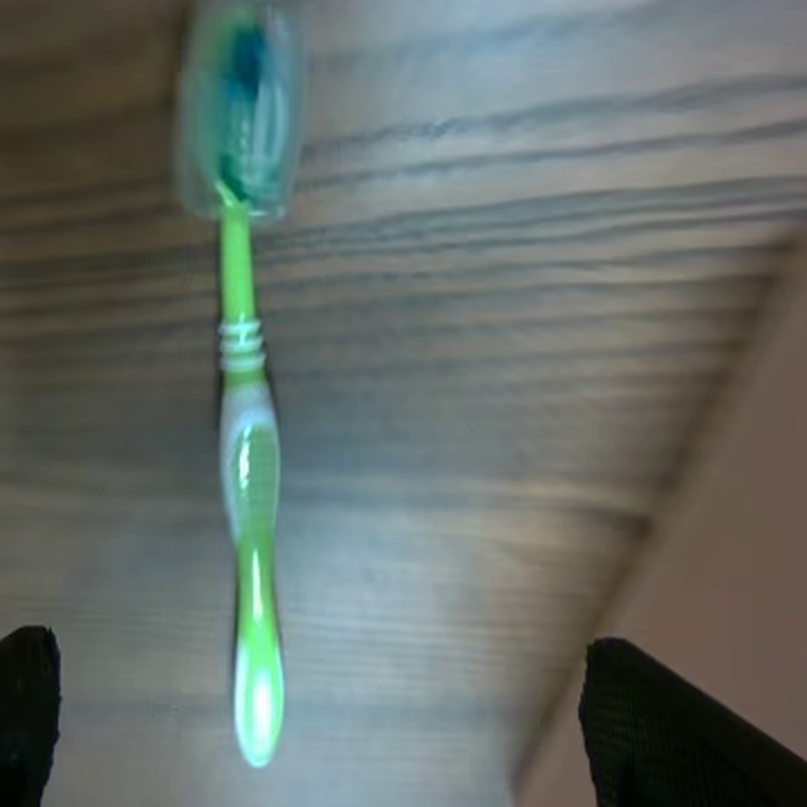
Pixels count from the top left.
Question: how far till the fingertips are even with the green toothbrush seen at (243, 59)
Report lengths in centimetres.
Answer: Around 7.1 centimetres.

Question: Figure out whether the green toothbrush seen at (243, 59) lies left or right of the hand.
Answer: Left.

